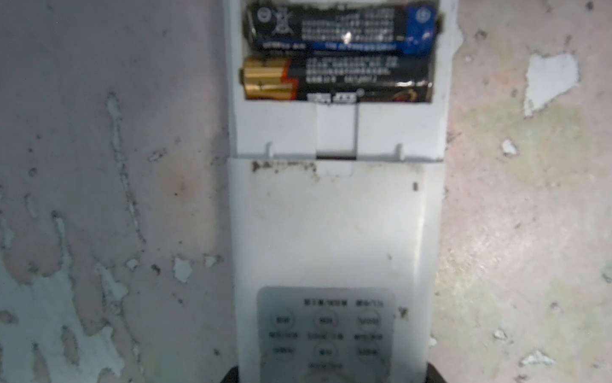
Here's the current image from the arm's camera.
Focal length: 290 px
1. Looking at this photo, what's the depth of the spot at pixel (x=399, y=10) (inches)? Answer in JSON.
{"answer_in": 3.1}
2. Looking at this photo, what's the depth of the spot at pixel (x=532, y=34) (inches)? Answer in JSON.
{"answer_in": 2.9}
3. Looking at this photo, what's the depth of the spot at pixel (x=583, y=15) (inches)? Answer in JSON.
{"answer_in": 2.9}
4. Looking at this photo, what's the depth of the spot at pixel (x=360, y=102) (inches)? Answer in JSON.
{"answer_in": 3.1}
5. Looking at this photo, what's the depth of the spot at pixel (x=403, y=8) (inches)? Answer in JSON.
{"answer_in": 3.1}
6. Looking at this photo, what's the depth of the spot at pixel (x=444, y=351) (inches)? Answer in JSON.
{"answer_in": 3.5}
